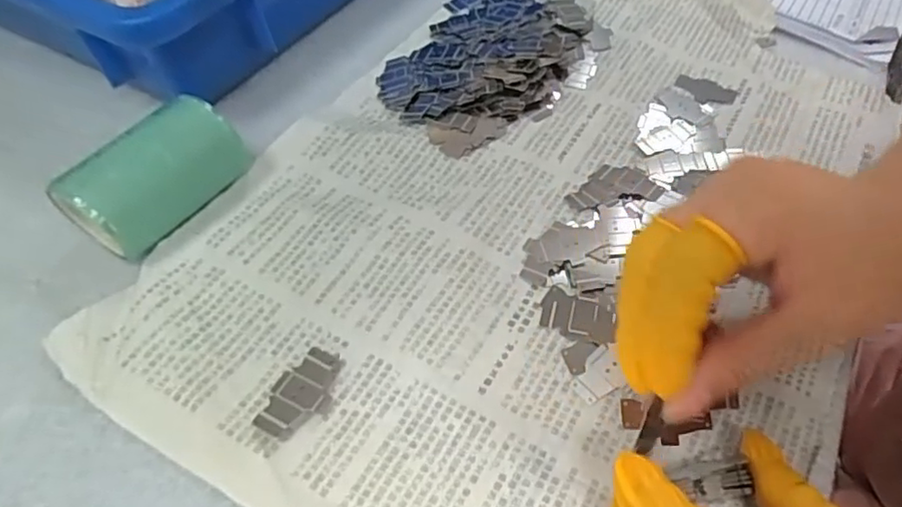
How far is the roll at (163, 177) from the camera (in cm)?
25.9
